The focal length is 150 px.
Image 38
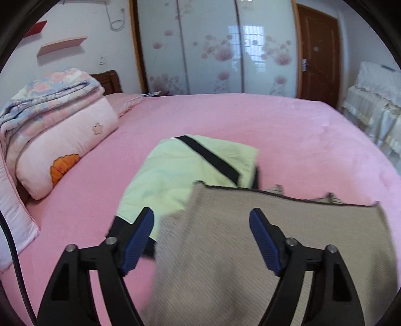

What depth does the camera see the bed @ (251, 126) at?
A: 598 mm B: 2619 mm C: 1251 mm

A

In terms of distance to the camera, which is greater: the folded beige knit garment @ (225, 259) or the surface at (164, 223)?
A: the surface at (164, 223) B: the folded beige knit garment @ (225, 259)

A

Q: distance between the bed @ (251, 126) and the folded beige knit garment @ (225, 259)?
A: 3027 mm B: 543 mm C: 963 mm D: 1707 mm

B

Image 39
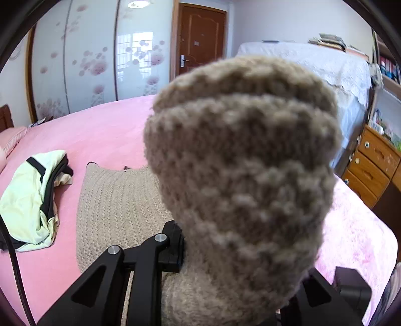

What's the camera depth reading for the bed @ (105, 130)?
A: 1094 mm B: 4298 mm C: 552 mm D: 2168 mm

C

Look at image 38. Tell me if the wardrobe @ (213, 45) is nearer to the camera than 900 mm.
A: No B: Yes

A

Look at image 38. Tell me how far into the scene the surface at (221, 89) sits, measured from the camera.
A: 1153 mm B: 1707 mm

B

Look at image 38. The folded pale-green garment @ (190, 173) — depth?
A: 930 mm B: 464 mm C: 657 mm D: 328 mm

D

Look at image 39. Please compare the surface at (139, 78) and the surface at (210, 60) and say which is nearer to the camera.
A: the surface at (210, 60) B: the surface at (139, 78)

B

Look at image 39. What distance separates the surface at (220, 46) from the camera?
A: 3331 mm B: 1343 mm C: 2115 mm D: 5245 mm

C

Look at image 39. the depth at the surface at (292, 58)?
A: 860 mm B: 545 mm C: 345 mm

A

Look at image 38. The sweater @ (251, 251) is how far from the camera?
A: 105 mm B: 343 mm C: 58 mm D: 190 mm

D

